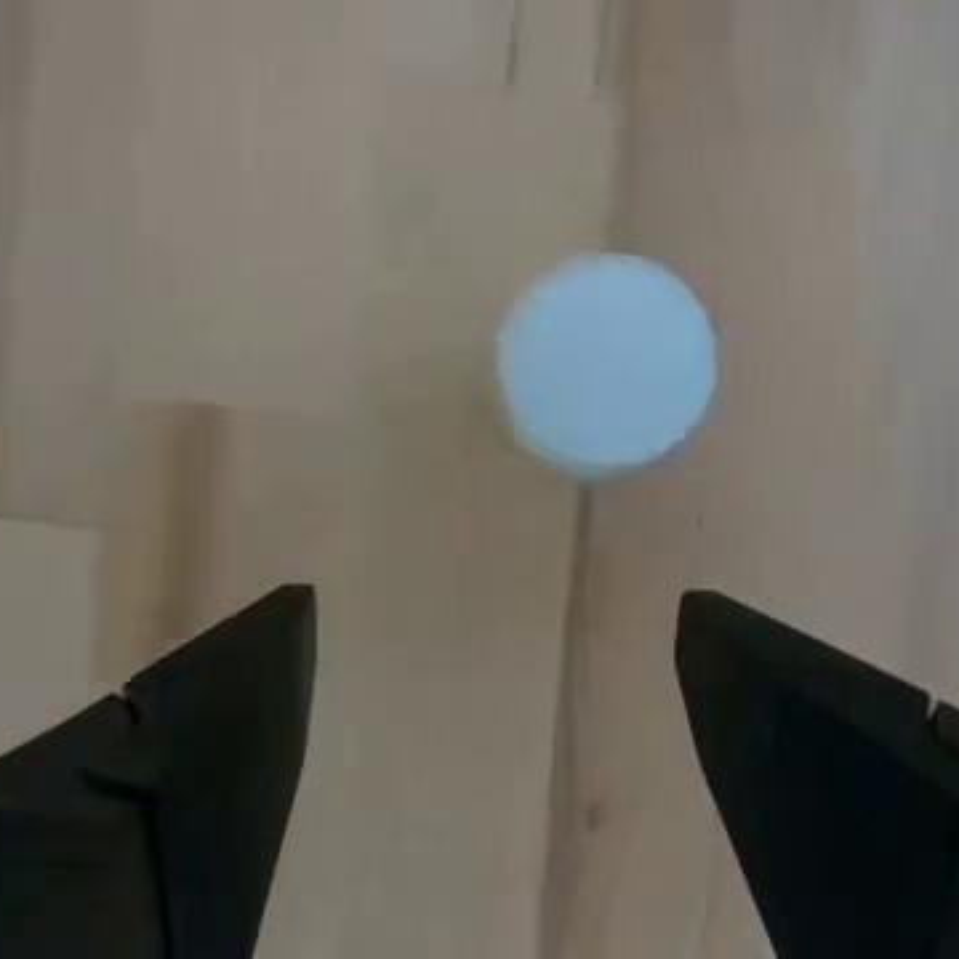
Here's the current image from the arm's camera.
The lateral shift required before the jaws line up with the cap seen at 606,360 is 0.011 m right.
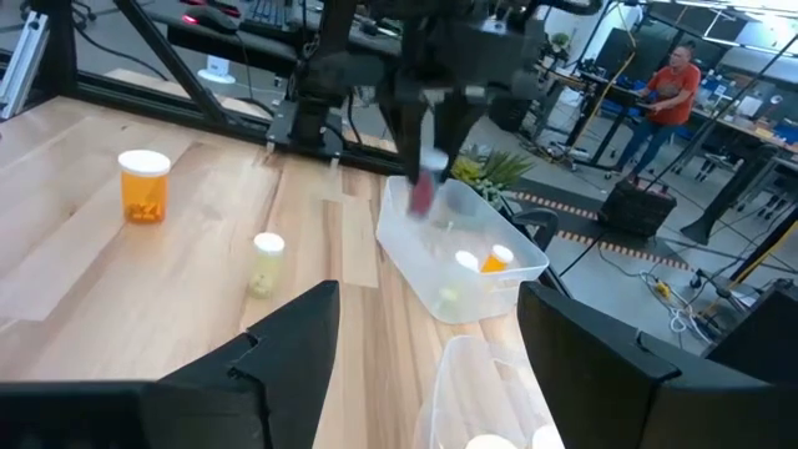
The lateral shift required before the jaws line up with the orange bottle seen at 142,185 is 0.262 m left.
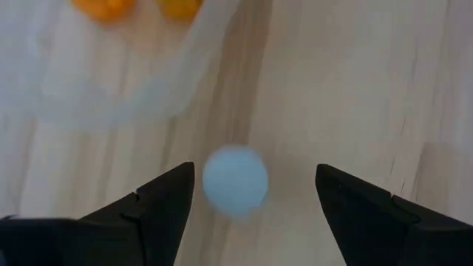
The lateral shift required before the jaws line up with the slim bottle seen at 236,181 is 0.011 m left.
